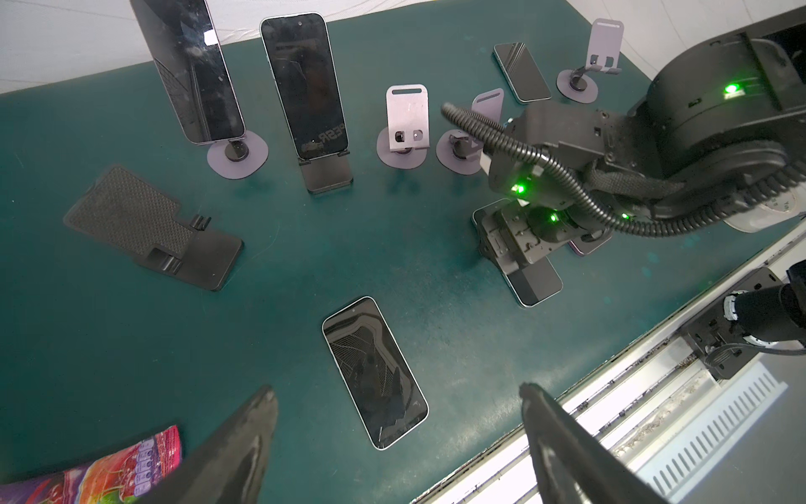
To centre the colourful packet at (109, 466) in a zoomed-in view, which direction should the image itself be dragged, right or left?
Right
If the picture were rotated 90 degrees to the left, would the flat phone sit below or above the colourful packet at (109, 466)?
Above
